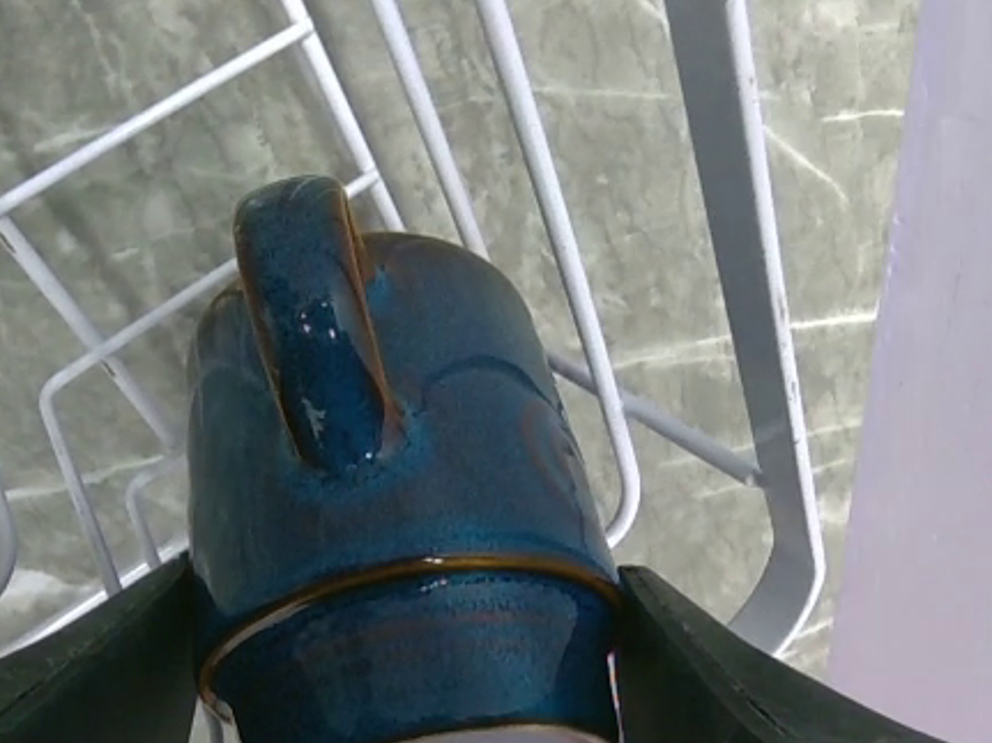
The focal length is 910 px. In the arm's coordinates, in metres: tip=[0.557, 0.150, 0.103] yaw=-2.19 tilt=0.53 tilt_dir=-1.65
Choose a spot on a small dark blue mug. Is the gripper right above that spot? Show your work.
Small dark blue mug: pixel (403, 564)
Spot straight below the gripper: (406, 581)
Gap right in the picture: about -0.011 m
Gap up in the picture: about 0.030 m
Picture right, in the arm's axes = (cos(yaw), sin(yaw)) = (cos(-2.19), sin(-2.19)) = (-0.580, -0.814)
Picture up, in the arm's axes = (-sin(yaw), cos(yaw)) = (0.814, -0.580)
Move = gap right * picture right + gap up * picture up = -0.011 * (-0.580, -0.814) + 0.030 * (0.814, -0.580) = (0.031, -0.008) m
Target = tip + move = (0.557, 0.150) + (0.031, -0.008) = (0.588, 0.142) m
Distance to move = sqrt(0.031^2 + (-0.008)^2) = 0.032 m
Lined up (within 0.02 m)? 0.032 >= 0.02, so no
